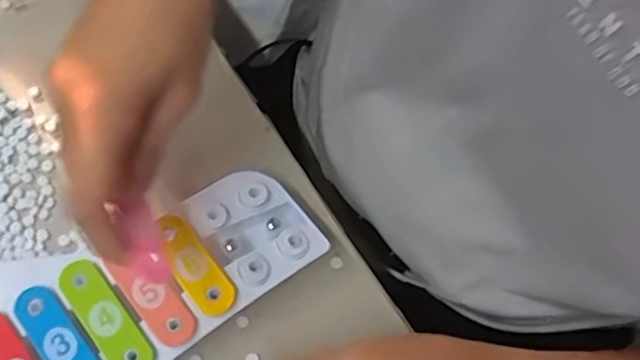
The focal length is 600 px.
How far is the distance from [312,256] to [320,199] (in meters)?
0.059

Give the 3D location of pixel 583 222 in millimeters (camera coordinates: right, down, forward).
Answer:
(122, 21, 313)

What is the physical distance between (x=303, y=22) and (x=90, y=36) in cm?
35.6

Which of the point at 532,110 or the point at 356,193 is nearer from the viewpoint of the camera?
the point at 532,110

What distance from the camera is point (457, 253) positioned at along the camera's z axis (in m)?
0.395

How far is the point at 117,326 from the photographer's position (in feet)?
1.003

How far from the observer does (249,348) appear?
1.153 feet

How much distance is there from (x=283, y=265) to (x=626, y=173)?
0.552ft

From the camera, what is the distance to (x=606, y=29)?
266 millimetres

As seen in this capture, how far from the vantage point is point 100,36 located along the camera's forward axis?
10.33 inches

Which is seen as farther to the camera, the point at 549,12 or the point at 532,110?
the point at 532,110

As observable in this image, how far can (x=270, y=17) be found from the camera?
24.18 inches

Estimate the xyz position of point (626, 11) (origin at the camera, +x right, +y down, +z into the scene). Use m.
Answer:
(0.113, -0.063, 0.257)

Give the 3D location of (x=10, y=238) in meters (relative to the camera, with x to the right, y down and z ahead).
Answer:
(-0.193, 0.036, 0.343)

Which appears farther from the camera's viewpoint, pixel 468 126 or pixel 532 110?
pixel 468 126

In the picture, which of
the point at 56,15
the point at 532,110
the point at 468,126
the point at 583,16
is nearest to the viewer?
the point at 583,16

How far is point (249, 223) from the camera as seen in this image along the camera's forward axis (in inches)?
13.81

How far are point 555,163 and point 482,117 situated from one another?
49 mm

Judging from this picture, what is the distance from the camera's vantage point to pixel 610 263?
0.311 metres

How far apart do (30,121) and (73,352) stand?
0.165 m

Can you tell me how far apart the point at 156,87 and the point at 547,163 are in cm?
19.4

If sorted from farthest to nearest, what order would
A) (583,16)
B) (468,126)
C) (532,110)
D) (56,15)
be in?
(56,15) > (468,126) > (532,110) > (583,16)

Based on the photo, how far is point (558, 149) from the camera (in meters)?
0.311
